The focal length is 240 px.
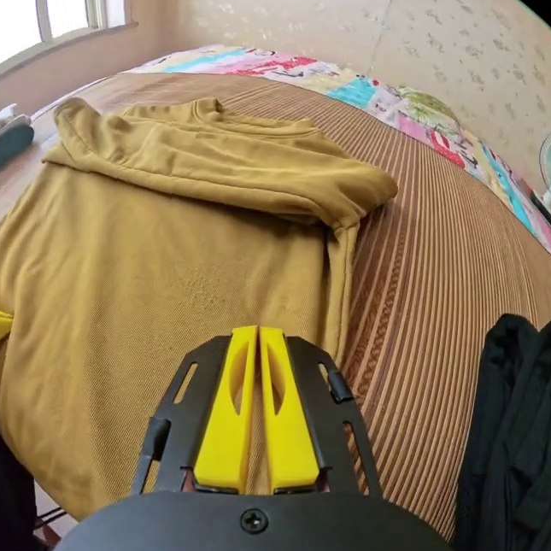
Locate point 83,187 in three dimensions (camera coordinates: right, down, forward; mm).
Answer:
(-247, -135, 254)

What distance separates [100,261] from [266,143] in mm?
272

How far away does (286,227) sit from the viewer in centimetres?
25.0

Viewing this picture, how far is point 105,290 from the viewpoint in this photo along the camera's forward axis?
0.592 ft

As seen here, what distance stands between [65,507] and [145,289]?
0.663ft

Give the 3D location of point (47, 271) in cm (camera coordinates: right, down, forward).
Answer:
(-23.2, -2.2, 18.2)

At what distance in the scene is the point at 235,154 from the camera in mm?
310

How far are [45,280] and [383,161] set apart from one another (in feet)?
1.805

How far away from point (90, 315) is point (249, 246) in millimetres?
156

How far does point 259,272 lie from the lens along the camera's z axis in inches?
8.40

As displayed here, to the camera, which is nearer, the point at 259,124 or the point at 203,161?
the point at 203,161

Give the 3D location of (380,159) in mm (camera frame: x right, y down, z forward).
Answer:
(203, -234, 434)

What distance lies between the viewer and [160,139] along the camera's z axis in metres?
0.318

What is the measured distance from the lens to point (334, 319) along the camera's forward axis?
0.626 feet

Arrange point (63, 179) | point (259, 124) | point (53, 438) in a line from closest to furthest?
point (53, 438)
point (63, 179)
point (259, 124)

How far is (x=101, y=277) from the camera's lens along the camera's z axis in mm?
187

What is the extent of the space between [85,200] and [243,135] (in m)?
0.244

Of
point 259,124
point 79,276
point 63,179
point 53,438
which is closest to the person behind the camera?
point 53,438

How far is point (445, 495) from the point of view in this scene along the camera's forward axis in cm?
13.2

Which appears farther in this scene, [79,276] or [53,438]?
[79,276]

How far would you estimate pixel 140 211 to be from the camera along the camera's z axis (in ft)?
0.778

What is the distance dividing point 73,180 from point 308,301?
356 millimetres
